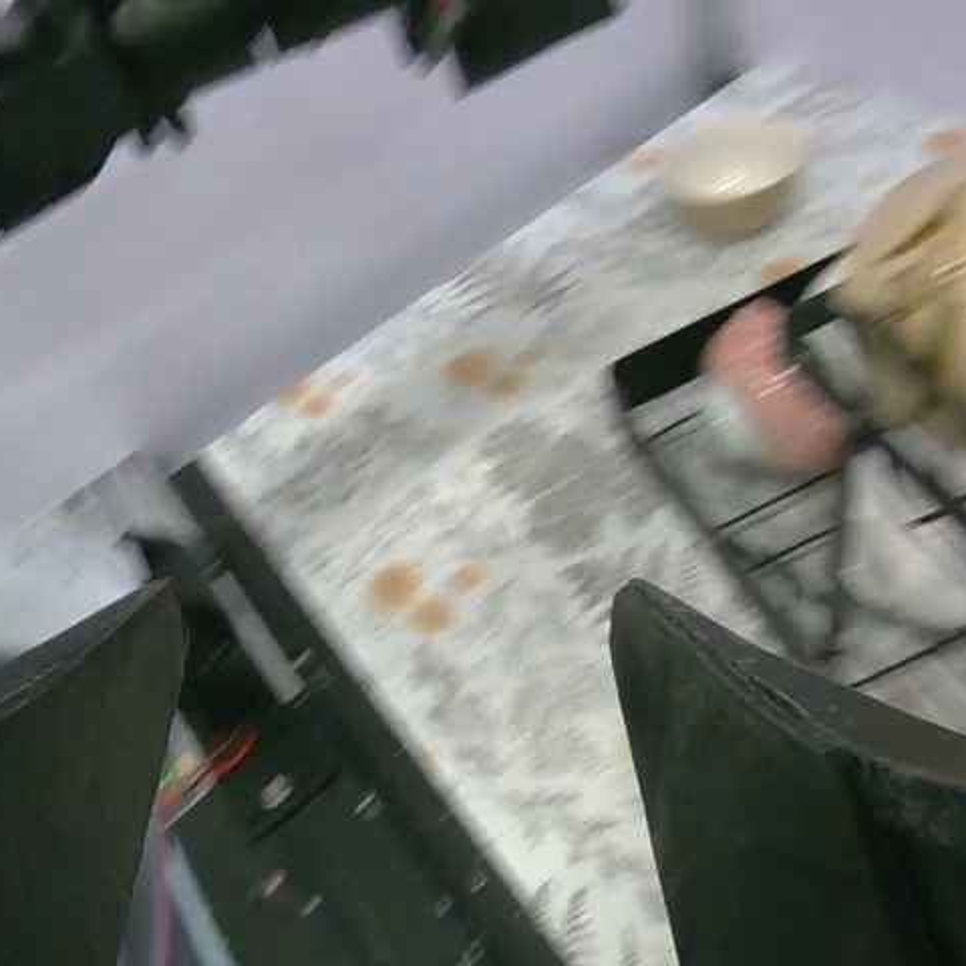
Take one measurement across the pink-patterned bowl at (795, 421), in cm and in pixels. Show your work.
Actual size ≈ 10.7 cm
Edges: (731, 316), (816, 473)
Apparent size = sqrt((816 - 731)^2 + (473 - 316)^2) = 179 px
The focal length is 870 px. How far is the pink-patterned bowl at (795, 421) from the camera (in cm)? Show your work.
Distance from the camera = focal length * actual size / apparent size = 870 * 10.7 / 179 = 52.0 cm
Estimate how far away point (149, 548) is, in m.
0.519
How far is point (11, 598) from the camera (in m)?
0.442
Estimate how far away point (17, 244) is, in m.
0.668
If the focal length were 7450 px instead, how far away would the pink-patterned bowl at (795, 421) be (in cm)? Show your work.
Distance from the camera = focal length * actual size / apparent size = 7450 * 10.7 / 179 = 445.3 cm
